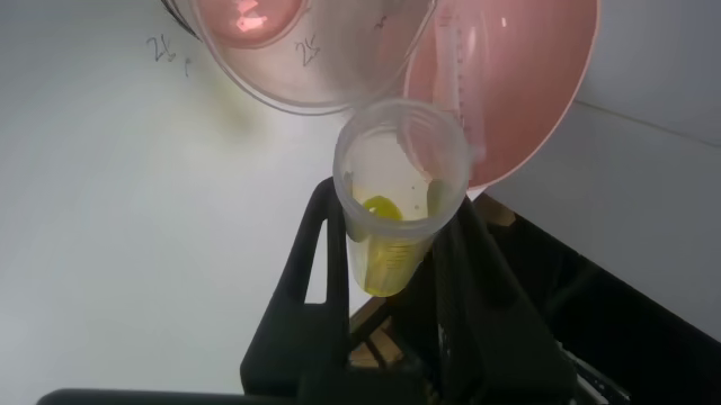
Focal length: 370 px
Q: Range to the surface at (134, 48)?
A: 17.7cm.
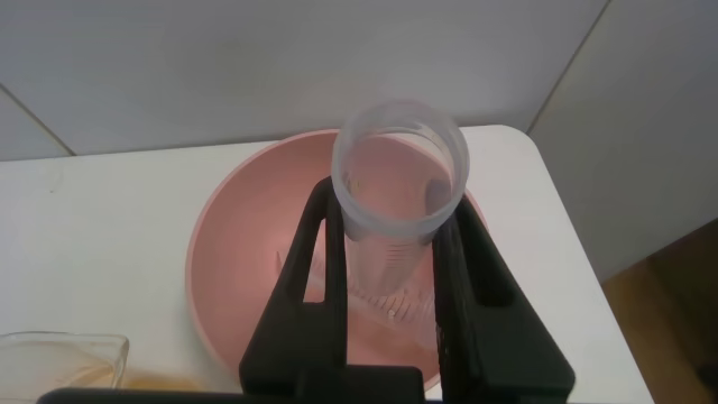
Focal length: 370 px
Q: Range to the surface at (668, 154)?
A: 39.3cm.
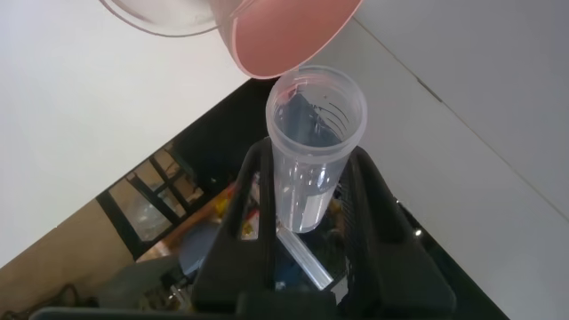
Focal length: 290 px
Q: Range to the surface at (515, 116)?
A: 30.1cm.
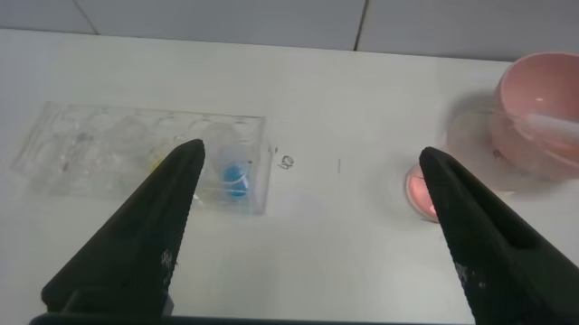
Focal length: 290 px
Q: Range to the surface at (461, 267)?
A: 9.0cm.
